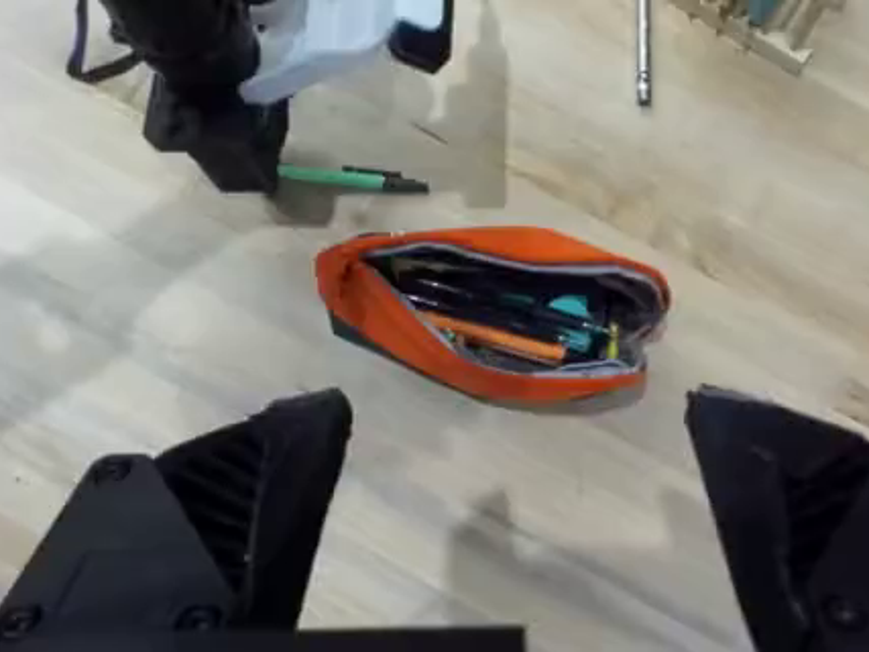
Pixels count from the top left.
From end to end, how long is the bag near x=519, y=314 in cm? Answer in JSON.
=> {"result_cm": 21.8}
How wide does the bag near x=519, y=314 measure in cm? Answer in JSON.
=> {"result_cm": 10.6}
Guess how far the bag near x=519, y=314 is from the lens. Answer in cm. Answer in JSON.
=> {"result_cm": 50.0}
